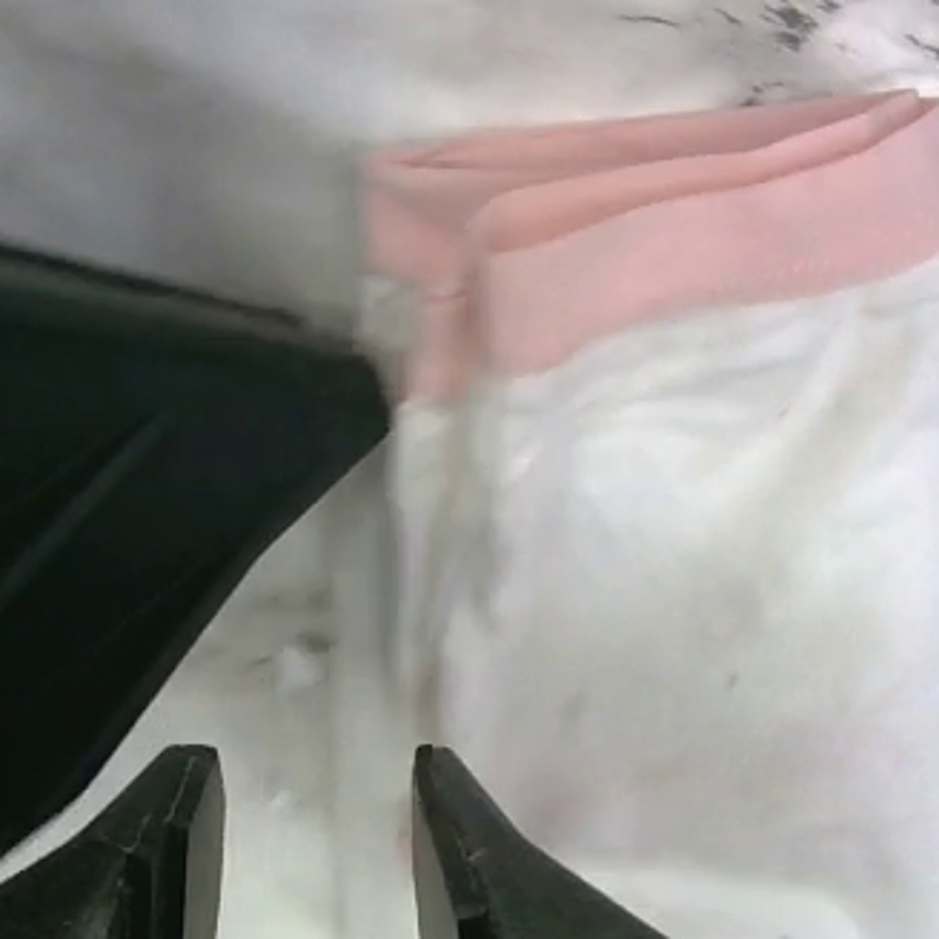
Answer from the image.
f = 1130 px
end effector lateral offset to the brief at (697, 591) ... Right: 5.3 cm.
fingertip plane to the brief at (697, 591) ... 2.4 cm.
